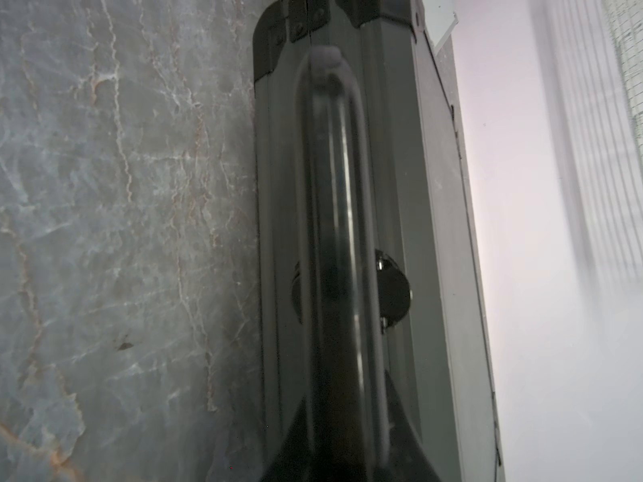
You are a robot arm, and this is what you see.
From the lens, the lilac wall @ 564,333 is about 457 mm away.
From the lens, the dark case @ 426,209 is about 112 mm away.
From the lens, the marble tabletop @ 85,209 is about 154 mm away.
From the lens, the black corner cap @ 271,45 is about 171 mm away.
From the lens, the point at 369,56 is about 131 mm away.
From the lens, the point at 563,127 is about 480 mm away.
